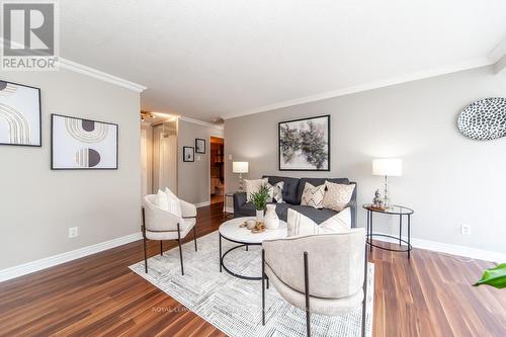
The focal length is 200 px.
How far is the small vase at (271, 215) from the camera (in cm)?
218.0
